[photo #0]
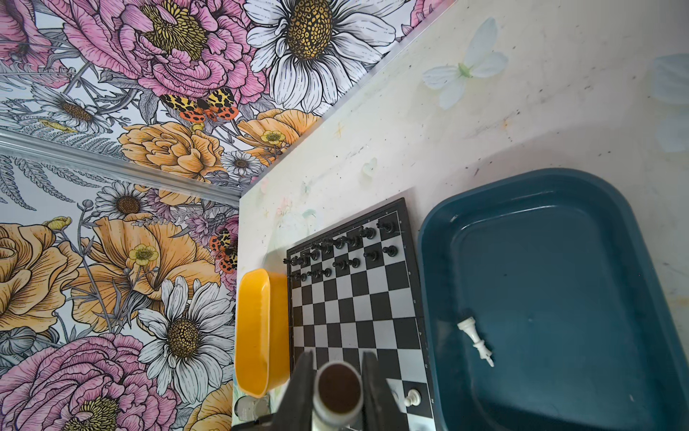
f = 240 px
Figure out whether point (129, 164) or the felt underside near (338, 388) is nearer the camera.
felt underside near (338, 388)
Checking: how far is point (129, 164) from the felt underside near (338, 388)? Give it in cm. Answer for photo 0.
91.8
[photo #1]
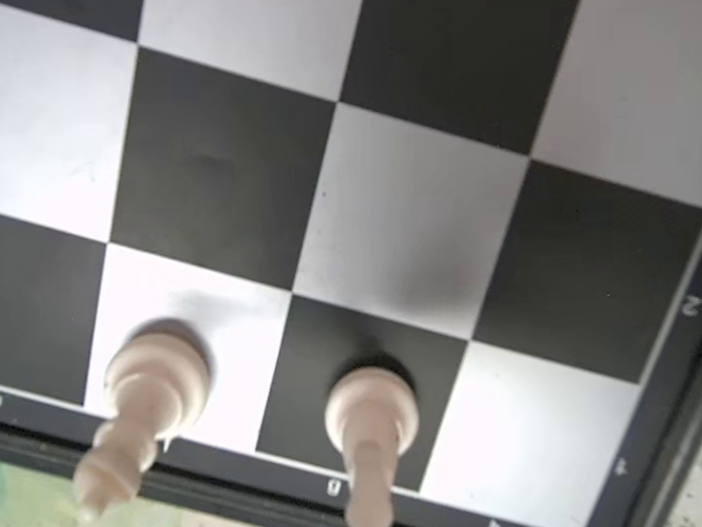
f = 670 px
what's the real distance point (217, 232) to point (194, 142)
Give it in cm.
1.6
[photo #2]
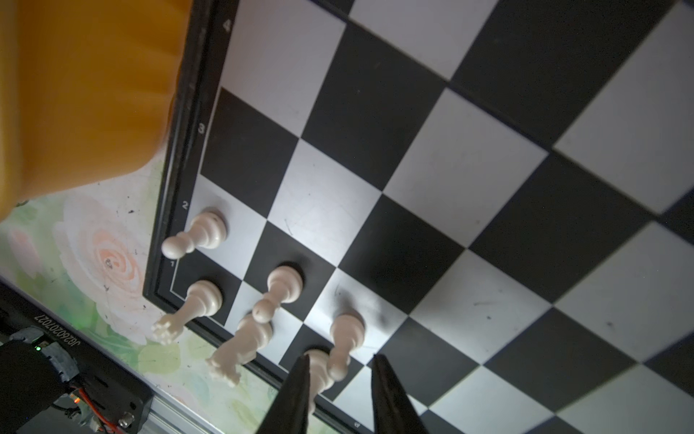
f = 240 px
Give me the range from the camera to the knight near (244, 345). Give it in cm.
11.2
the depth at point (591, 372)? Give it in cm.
9.1
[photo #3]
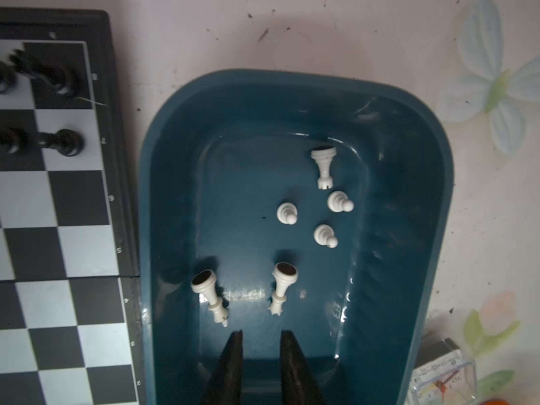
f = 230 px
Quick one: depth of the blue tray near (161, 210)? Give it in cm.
12.3
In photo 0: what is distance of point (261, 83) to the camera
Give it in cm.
51.3
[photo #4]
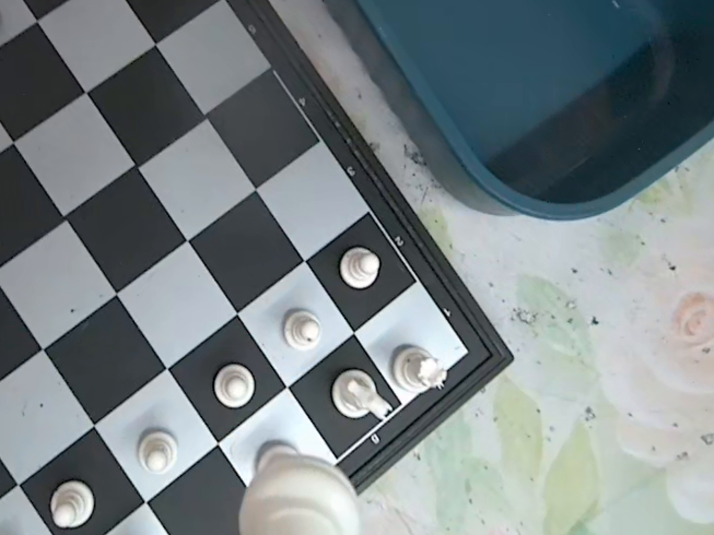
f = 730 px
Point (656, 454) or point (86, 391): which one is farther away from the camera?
point (656, 454)
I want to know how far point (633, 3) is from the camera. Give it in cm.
38.1
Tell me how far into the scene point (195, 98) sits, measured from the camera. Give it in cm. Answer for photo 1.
11.7
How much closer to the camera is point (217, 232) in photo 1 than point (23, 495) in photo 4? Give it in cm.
15.7
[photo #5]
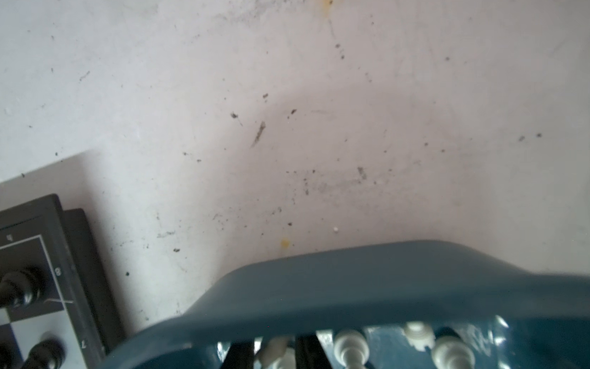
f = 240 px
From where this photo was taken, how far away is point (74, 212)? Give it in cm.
11.1
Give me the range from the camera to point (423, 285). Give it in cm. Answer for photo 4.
32.7
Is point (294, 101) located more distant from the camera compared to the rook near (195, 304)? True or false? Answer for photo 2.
false
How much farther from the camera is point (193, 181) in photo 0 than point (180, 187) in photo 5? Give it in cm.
71.8
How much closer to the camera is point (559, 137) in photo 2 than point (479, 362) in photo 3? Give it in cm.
16.6
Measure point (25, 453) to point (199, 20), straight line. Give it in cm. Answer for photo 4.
18.5
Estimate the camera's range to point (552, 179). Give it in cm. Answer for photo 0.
21.3
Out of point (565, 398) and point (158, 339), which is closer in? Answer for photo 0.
point (565, 398)
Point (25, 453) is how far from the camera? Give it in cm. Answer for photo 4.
28.4
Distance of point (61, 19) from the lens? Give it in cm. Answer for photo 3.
13.4
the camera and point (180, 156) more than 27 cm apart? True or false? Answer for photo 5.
false
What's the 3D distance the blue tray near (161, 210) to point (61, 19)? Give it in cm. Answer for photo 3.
12.3
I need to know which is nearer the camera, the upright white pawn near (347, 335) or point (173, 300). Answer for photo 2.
upright white pawn near (347, 335)
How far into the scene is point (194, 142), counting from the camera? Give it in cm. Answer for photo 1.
12.0
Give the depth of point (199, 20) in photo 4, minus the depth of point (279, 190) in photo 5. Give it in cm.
20.5
